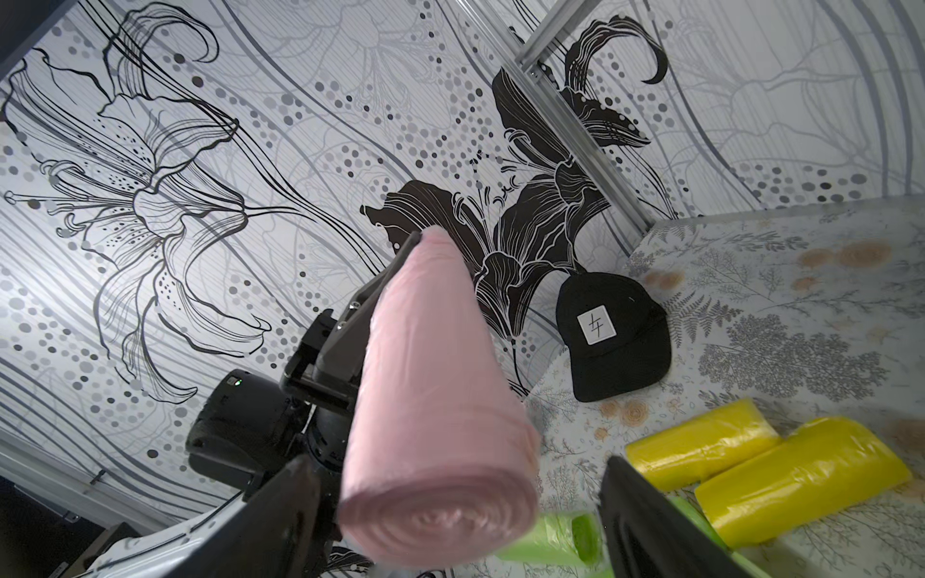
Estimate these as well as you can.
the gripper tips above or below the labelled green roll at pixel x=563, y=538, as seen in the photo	above
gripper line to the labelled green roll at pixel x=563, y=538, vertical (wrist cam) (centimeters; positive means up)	-32.2
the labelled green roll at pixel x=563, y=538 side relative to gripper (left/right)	right
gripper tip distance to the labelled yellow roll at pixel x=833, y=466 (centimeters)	34.0
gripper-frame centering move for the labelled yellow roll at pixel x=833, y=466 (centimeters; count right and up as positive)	[29.1, -13.9]
